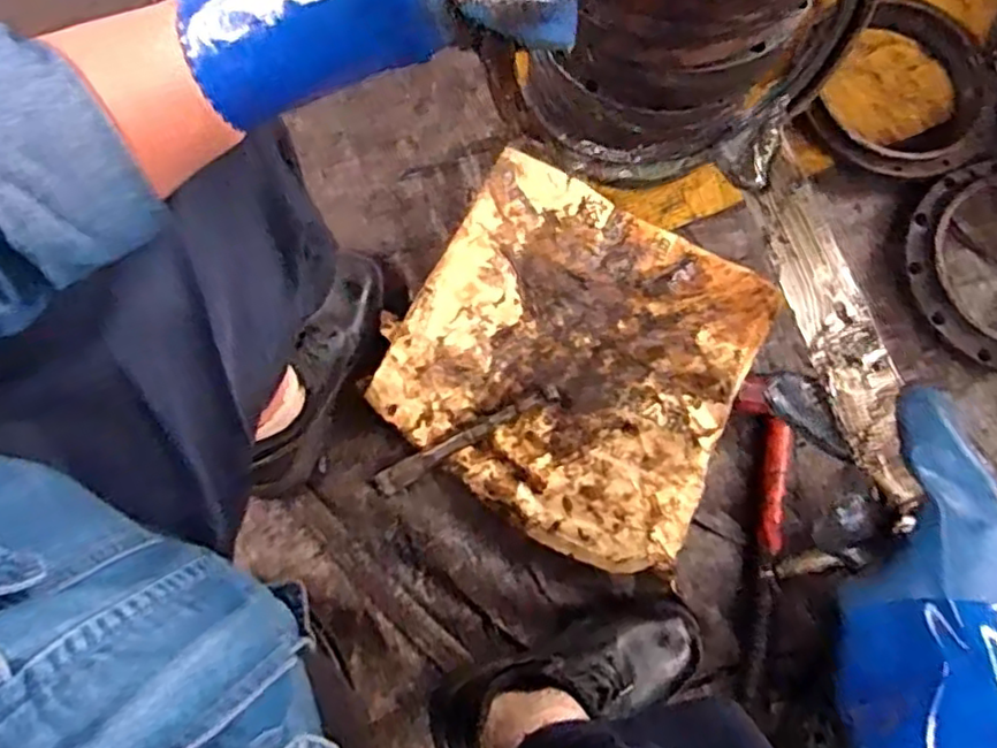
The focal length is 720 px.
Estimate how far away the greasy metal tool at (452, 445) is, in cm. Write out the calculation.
Opposite edges: (376, 488), (559, 393)
True span across the view ≈ 21.9 cm
Apparent span = √((559 - 376)² + (488 - 393)²) = 206 px
Distance = focal length × true span / apparent span = 720 × 21.9 / 206 = 76.5 cm
